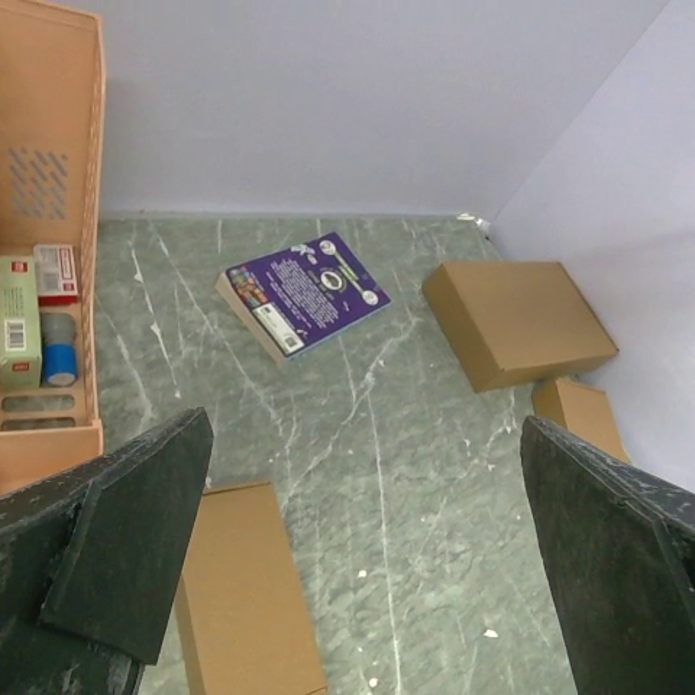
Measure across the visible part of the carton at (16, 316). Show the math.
Actual size ≈ 12.3 cm
Endpoints: (16, 257), (16, 388)
Apparent size = 388 − 257 = 131 px
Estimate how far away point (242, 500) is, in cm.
49.6
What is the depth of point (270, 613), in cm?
45.4
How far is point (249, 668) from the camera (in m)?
0.426
